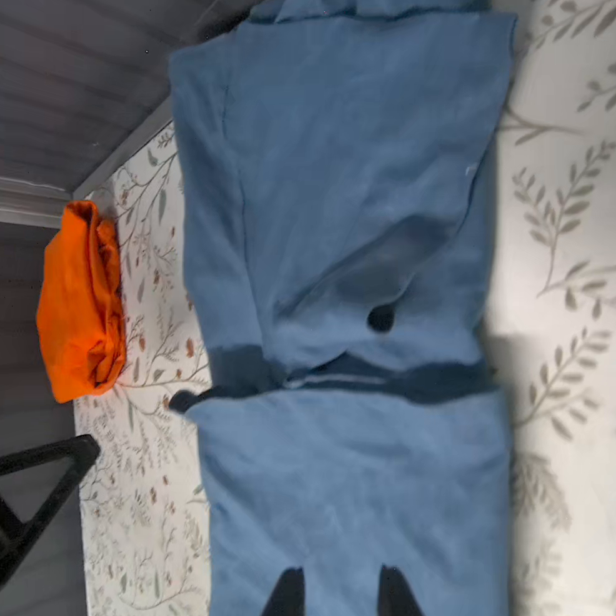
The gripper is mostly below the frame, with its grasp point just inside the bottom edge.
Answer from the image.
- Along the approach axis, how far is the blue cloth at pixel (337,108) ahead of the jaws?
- Approximately 18.6 centimetres.
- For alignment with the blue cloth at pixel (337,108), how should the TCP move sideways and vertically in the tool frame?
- Shift it 0.1 centimetres to the left and 9.4 centimetres up.
